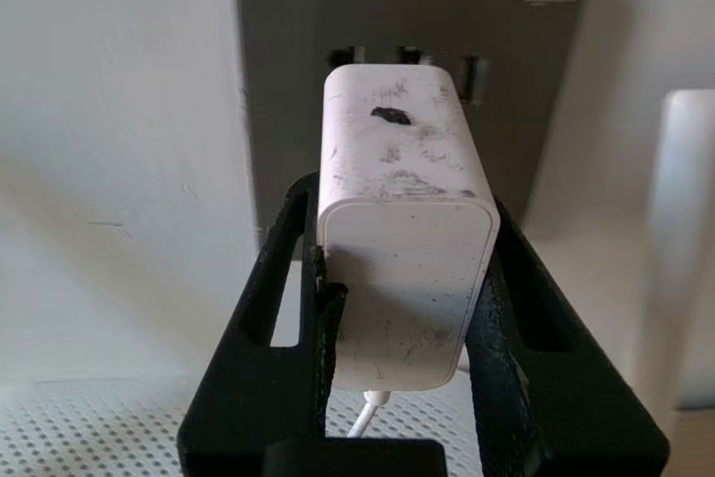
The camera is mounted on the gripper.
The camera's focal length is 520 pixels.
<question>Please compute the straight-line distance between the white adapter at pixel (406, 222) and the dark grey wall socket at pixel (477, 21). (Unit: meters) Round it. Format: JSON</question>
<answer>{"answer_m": 0.07}</answer>
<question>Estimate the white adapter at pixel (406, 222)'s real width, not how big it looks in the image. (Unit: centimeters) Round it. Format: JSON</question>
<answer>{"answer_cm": 3}</answer>
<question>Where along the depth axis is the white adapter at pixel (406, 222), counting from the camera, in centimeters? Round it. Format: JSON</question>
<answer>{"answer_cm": 9}</answer>
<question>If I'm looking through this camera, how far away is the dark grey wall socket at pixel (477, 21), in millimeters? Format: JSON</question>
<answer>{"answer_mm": 135}</answer>
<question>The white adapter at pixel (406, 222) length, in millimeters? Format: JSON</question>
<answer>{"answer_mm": 72}</answer>
